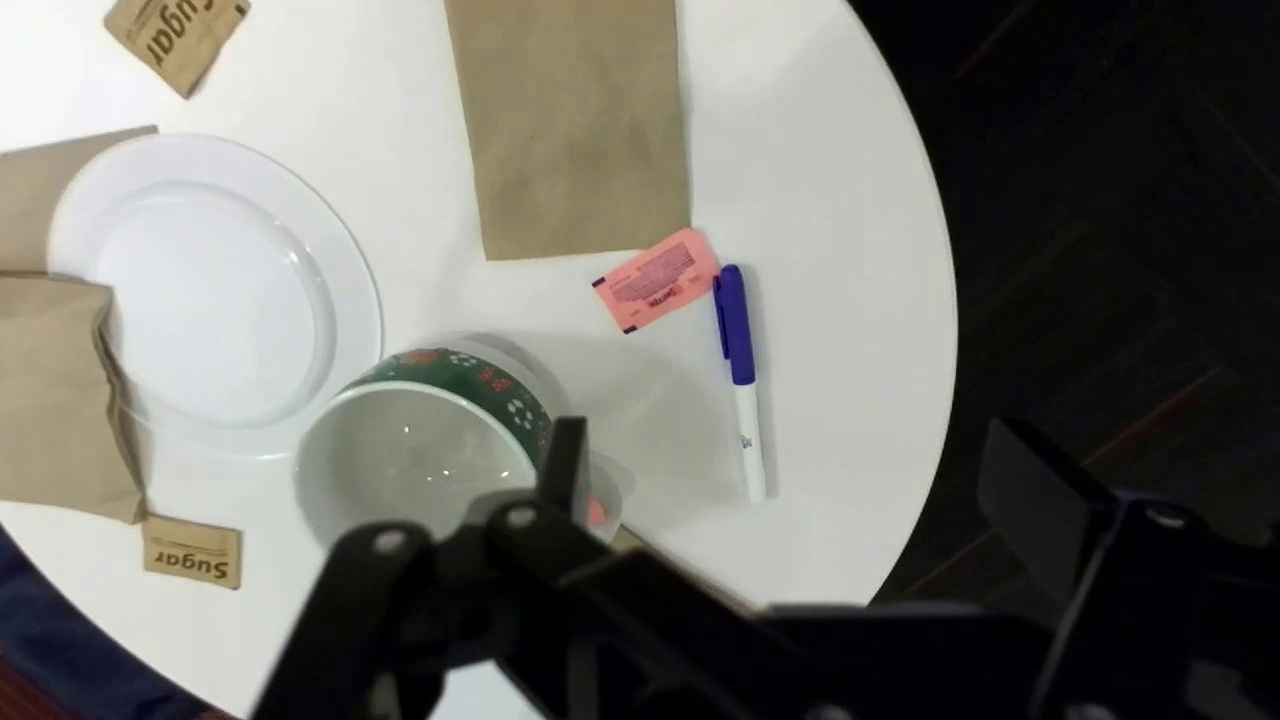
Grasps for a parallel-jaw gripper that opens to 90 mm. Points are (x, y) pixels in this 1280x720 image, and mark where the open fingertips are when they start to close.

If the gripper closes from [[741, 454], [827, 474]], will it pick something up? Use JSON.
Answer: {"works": false, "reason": "off_balance"}

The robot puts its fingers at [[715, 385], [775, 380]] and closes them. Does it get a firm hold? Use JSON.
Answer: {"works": true}

